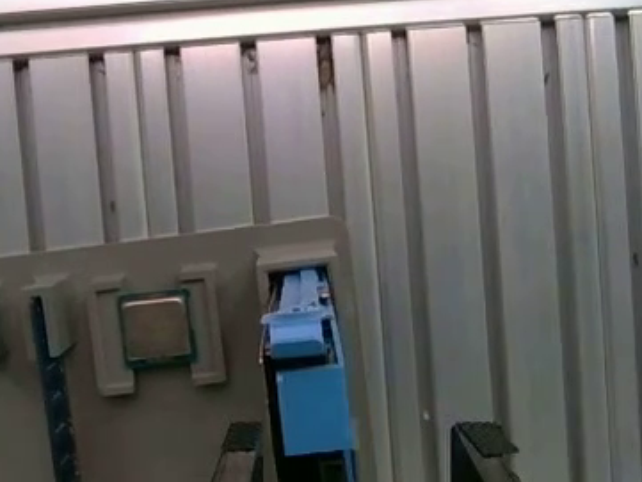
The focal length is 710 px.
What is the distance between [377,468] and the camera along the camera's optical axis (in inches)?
15.41

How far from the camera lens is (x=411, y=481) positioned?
0.394 m

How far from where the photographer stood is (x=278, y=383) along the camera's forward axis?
0.220 metres

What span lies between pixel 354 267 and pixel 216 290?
74mm

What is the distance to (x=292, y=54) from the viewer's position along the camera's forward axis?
14.43 inches

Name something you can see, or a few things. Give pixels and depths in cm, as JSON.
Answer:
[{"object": "square chip", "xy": [155, 326], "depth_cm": 35.8}]

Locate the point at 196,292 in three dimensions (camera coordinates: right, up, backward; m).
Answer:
(-0.063, -0.026, -0.361)

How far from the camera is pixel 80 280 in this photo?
0.365 m

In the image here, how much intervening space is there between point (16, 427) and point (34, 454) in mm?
17

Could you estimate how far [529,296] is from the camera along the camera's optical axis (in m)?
0.385

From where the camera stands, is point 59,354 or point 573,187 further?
point 573,187

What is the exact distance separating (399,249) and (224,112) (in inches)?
4.64

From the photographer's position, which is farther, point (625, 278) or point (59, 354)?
point (625, 278)

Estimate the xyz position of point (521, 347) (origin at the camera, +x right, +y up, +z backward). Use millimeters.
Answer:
(109, -57, -388)

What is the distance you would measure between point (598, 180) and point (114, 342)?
26.9 centimetres

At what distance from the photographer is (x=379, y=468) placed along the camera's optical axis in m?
0.391

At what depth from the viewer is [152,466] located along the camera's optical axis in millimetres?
380
